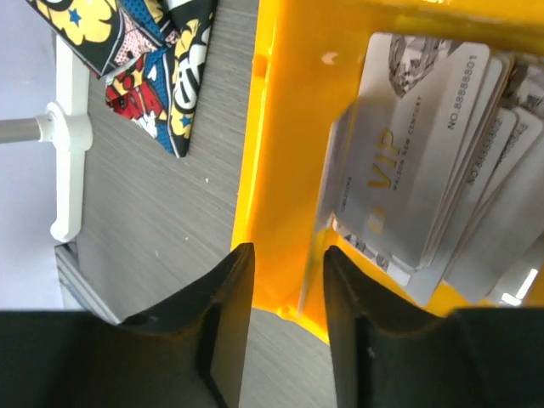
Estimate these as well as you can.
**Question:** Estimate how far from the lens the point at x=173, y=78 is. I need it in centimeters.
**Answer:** 28.2

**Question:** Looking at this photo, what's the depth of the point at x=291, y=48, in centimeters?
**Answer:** 12.2

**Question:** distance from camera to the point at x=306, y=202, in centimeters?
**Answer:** 17.2

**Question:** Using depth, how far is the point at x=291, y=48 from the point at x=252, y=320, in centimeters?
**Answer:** 23.5

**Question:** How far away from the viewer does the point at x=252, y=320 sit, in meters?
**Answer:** 0.303

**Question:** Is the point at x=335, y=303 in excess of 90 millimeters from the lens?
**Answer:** yes

